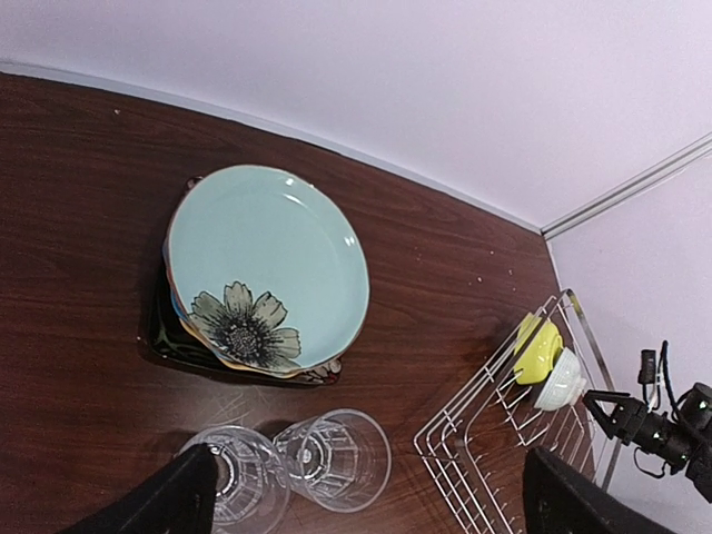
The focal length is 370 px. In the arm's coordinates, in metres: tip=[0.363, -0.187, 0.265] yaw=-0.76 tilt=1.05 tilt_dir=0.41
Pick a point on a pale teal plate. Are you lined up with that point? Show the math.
Pale teal plate: at (265, 261)
Going straight down, the gripper lands at: (202, 454)
Error right in the picture ≈ 0.021 m
Error up in the picture ≈ 0.171 m
Picture right, in the arm's axes = (cos(yaw), sin(yaw)) = (cos(-0.76), sin(-0.76)) = (0.725, -0.689)
Picture up, in the arm's axes = (-sin(yaw), cos(yaw)) = (0.689, 0.725)
Move = error right × picture right + error up × picture up = 0.021 × (0.725, -0.689) + 0.171 × (0.689, 0.725) = (0.133, 0.110) m
Goal = tip + move = (0.363, -0.187) + (0.133, 0.110) = (0.496, -0.077) m
Distance to move = √(0.133² + 0.110²) = 0.173 m
Lined up (within 0.02 m)? 0.173 ≥ 0.02, so no
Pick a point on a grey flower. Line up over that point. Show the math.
Grey flower: at (240, 327)
Going straight down, the gripper lands at: (202, 454)
Error right in the picture ≈ 0.008 m
Error up in the picture ≈ 0.106 m
Picture right, in the arm's axes = (cos(yaw), sin(yaw)) = (cos(-0.76), sin(-0.76)) = (0.725, -0.689)
Picture up, in the arm's axes = (-sin(yaw), cos(yaw)) = (0.689, 0.725)
Move = error right × picture right + error up × picture up = 0.008 × (0.725, -0.689) + 0.106 × (0.689, 0.725) = (0.079, 0.071) m
Goal = tip + move = (0.363, -0.187) + (0.079, 0.071) = (0.442, -0.116) m
Distance to move = √(0.079² + 0.071²) = 0.106 m
Lined up already (within 0.02 m)? 0.106 ≥ 0.02, so no
